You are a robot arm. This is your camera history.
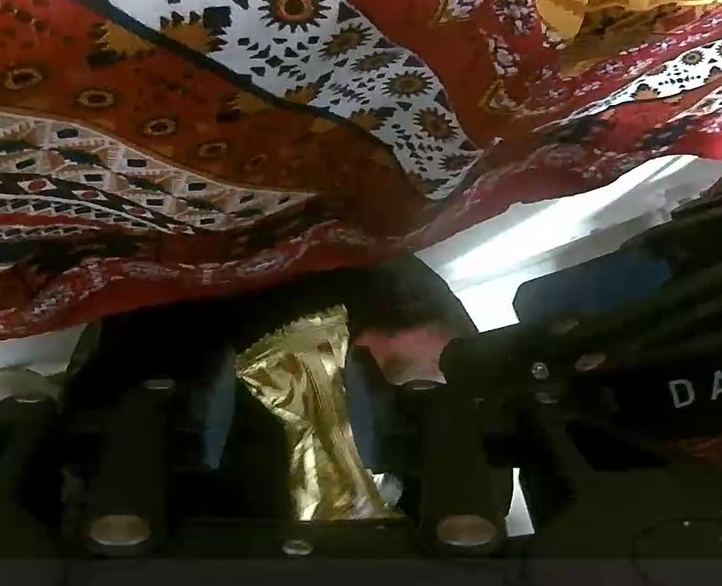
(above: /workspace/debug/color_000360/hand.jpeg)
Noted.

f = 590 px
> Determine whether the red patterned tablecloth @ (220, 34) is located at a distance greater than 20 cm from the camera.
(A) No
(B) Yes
A
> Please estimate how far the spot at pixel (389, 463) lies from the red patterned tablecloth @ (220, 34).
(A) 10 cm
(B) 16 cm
A
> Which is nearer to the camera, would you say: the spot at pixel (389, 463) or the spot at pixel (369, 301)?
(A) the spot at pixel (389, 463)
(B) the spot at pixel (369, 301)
A
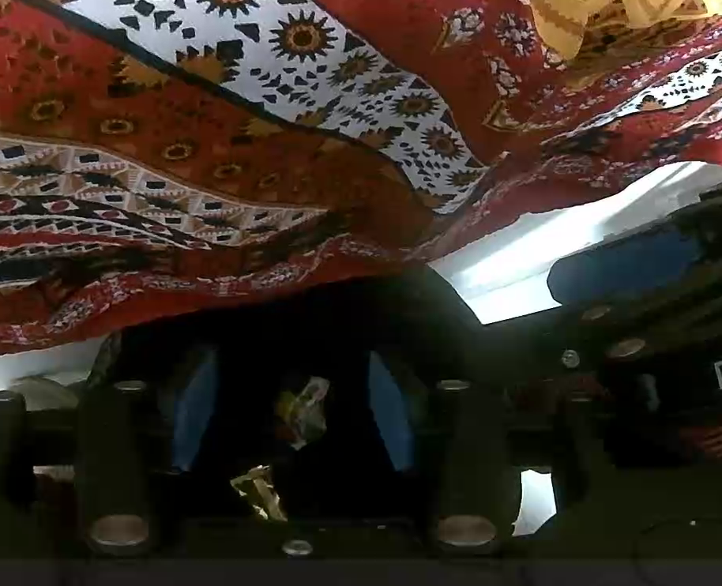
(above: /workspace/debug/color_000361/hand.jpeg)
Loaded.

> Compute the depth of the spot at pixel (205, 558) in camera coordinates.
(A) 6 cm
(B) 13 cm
A
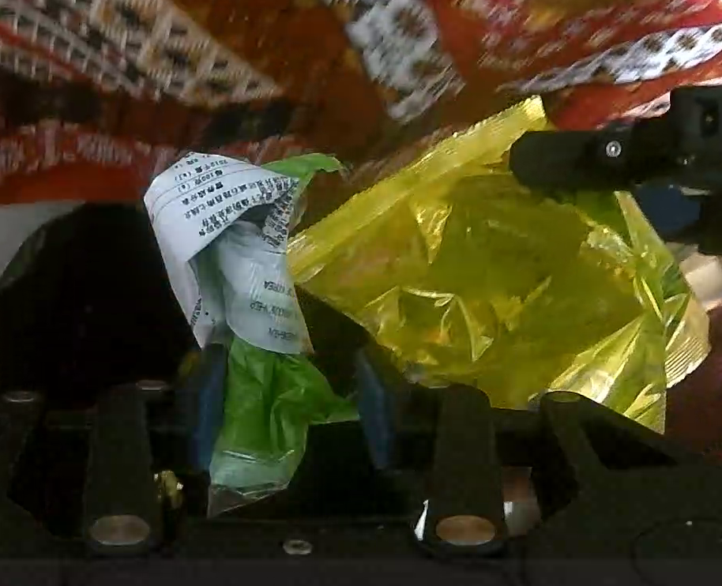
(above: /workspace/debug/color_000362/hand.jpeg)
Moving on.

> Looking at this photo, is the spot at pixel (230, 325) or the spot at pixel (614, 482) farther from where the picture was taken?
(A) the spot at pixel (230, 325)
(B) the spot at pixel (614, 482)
A
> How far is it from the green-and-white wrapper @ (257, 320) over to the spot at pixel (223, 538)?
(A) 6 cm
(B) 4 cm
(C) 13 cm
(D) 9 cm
D
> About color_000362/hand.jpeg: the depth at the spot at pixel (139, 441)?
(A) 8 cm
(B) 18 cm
A
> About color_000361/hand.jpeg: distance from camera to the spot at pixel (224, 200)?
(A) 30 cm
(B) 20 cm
B
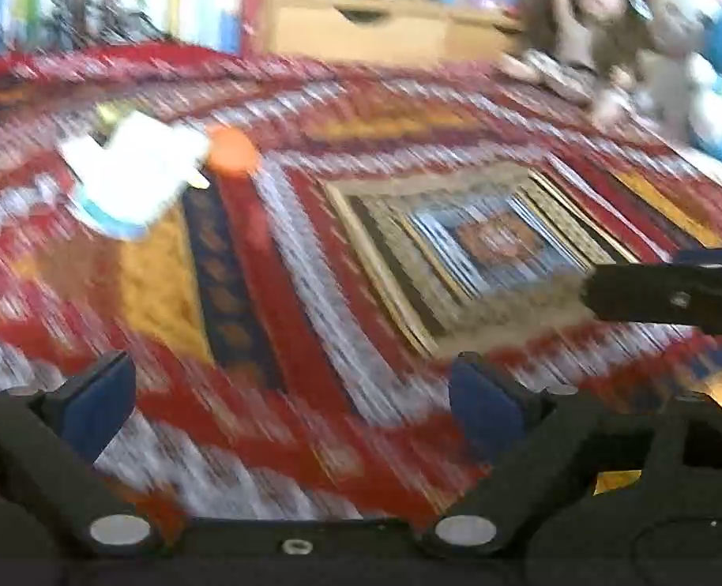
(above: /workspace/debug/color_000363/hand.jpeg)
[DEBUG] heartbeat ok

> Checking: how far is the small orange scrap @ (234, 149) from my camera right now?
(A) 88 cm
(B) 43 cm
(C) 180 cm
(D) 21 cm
B
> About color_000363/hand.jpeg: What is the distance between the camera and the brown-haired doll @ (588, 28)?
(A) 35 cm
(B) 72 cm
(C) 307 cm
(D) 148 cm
B
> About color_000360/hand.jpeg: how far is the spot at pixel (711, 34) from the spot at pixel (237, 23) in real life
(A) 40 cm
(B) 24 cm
B
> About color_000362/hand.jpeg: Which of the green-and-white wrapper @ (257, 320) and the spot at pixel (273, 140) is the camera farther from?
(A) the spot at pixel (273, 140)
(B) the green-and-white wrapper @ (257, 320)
A
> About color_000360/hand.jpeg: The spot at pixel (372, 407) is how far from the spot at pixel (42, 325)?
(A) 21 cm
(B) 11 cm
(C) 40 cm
A
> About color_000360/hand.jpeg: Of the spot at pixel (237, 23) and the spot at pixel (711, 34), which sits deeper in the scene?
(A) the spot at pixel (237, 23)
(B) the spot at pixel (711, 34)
B
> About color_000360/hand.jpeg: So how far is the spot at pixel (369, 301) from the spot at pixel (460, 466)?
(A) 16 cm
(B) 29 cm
B
